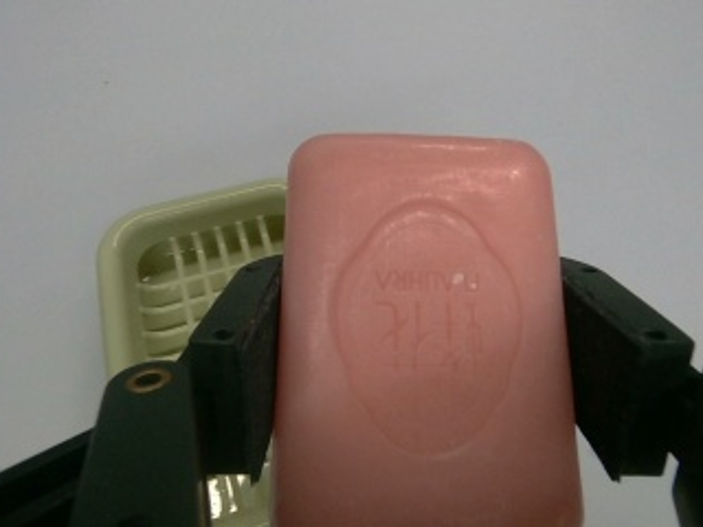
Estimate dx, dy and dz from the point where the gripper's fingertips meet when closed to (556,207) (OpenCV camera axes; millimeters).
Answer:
(86, -35, 114)

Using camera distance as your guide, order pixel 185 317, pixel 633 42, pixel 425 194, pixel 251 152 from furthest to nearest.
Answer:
pixel 633 42 → pixel 251 152 → pixel 185 317 → pixel 425 194

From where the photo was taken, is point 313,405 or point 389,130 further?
point 389,130

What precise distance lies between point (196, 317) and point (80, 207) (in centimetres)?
8.7

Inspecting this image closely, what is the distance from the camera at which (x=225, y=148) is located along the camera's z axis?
9.20 inches

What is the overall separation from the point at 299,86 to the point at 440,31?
93 millimetres

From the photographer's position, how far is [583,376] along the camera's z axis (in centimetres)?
8.0

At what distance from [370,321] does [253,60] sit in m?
0.225

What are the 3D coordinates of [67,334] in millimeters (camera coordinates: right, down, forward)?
(-112, 28, 190)

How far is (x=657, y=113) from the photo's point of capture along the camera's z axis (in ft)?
0.847

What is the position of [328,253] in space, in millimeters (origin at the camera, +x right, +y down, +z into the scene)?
(-4, -2, 82)

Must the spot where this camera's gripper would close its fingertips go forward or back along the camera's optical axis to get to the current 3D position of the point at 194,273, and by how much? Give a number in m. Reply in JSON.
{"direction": "forward", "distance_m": 0.074}

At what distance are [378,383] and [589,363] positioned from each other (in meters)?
0.035

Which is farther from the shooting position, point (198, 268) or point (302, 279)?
point (198, 268)

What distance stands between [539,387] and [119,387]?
2.50 inches

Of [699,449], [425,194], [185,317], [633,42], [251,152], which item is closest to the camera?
[699,449]

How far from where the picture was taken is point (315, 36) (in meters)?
0.271

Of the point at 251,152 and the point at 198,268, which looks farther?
the point at 251,152

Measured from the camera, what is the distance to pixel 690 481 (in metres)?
0.065

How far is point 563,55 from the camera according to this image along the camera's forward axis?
0.274 m

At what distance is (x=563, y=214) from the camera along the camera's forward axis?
225 mm

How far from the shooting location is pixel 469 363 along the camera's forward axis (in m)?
0.077

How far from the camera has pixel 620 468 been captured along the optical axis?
72mm

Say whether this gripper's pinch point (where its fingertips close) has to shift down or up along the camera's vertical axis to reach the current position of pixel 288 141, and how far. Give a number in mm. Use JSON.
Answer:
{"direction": "up", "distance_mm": 68}

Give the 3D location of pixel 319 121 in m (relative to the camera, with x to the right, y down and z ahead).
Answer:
(-0.016, -0.072, 0.244)

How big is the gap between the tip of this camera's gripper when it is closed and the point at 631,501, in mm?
134

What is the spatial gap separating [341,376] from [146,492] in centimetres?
3.5
